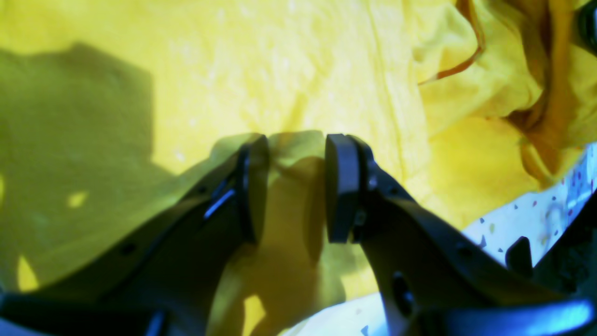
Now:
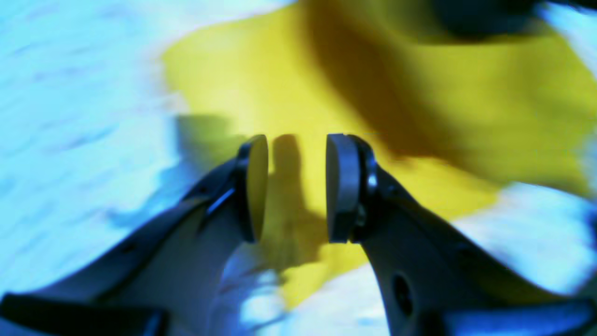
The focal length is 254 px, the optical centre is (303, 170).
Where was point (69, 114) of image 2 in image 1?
out of view
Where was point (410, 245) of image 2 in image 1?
on the gripper
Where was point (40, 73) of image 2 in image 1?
out of view
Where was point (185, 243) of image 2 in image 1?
on the gripper
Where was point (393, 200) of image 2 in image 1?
on the gripper
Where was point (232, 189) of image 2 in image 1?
on the gripper
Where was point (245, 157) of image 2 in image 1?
on the gripper
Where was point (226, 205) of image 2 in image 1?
on the gripper
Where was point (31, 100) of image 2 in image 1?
out of view
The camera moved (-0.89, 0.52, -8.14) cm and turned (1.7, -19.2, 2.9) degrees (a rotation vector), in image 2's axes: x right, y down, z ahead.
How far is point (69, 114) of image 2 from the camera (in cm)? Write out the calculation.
Match in image 1: out of view, so can't triangulate
Depth by eye ~ 18.3 cm
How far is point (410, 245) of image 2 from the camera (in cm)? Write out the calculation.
Match in image 1: it moves with the camera, so can't triangulate
Depth by eye ~ 7.0 cm
